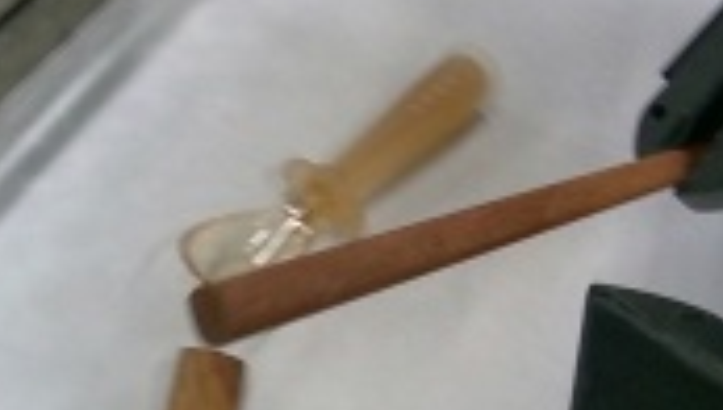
**Question:** What depth does the camera see the spot at pixel 319,169 at? Round it.
**Answer:** About 25 cm

**Question:** distance from camera to the spot at pixel 591,186? Round it.
**Answer:** About 17 cm

**Question:** Could you figure out which of the spot at pixel 202,274 and the spot at pixel 215,407 is farther away?
**Answer:** The spot at pixel 202,274

**Question:** Estimate the distance from the camera to the spot at pixel 286,253. Round it.
**Answer:** About 24 cm

**Question:** For this image, determine the depth of the spot at pixel 637,332. Round it.
**Answer:** About 9 cm

**Question:** Camera-to-spot at pixel 277,148 range? Round it.
**Answer:** About 27 cm

**Question:** Can you estimate how far the spot at pixel 277,148 is from the spot at pixel 319,169? Round it.
**Answer:** About 2 cm

